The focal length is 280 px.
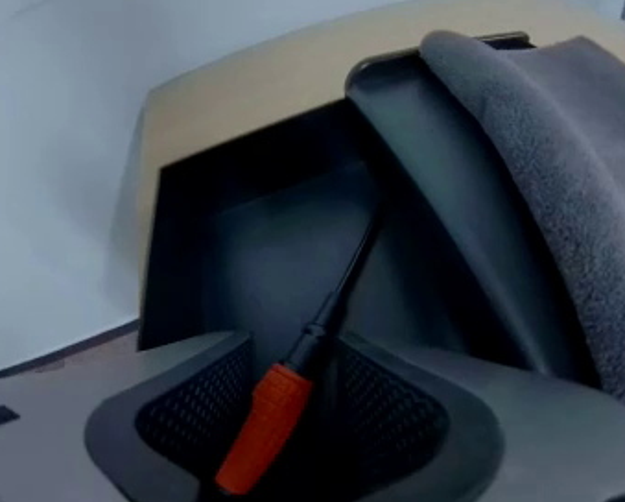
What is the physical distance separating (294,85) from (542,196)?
0.292 m

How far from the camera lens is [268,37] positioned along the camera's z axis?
386 millimetres

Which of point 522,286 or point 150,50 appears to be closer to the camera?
point 522,286

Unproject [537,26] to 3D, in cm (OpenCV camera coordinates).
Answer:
(33.9, -30.3, 25.8)

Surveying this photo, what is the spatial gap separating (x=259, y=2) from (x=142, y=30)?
0.196 m

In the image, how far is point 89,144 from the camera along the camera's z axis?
0.401 m

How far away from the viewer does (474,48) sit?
4.58 inches

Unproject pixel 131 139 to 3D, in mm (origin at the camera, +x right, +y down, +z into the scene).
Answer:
(-340, -195, 431)

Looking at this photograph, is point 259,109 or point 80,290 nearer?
point 259,109

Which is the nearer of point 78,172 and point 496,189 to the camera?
point 496,189

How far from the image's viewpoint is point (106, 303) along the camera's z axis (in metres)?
0.756

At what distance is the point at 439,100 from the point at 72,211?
27.19 inches

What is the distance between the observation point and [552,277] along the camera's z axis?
8.5 cm

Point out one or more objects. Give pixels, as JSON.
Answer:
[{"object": "screwdriver", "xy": [266, 427]}]

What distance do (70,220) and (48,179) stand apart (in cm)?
11.6

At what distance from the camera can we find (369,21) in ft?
1.192

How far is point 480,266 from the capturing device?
0.095 meters

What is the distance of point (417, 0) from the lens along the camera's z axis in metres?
0.397
